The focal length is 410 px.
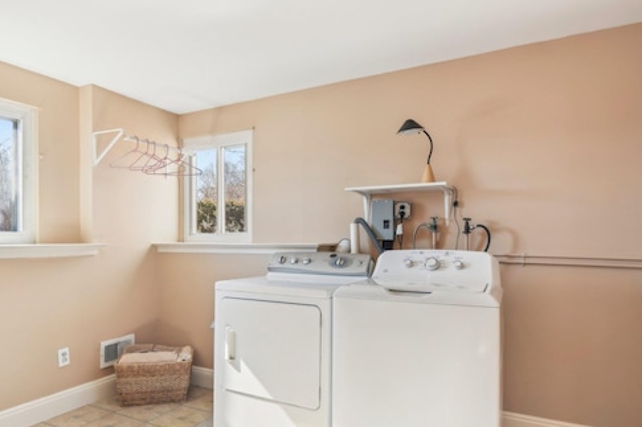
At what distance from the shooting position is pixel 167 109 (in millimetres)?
3406

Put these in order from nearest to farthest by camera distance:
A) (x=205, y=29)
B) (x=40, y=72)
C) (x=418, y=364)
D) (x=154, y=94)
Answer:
(x=418, y=364) → (x=205, y=29) → (x=40, y=72) → (x=154, y=94)

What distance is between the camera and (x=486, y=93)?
2.47 m

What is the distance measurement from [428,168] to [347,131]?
67 cm

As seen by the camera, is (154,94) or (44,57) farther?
(154,94)

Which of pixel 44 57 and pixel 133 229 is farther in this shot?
pixel 133 229

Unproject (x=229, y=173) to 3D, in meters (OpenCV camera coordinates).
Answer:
(-0.75, -0.32, 3.31)

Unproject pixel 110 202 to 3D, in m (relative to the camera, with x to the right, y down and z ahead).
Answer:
(-1.55, -0.08, 2.93)

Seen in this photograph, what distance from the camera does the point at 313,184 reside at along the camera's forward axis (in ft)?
9.66

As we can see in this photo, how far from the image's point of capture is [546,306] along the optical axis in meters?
2.29

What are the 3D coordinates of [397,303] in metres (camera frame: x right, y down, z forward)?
(0.32, 0.38, 1.73)

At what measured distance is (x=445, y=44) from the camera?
7.79ft

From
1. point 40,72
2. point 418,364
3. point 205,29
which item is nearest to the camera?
point 418,364

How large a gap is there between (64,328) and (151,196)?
1.17m

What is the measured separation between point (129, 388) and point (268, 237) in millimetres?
1399

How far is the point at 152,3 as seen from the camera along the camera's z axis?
1.90 m

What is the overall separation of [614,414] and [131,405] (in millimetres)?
2857

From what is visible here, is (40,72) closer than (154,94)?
Yes

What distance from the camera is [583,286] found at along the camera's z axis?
7.31 ft

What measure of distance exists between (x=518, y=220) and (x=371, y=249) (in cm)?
88

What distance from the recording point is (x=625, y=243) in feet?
7.06

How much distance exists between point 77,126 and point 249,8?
1.68 metres

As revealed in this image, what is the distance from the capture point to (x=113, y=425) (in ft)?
7.82
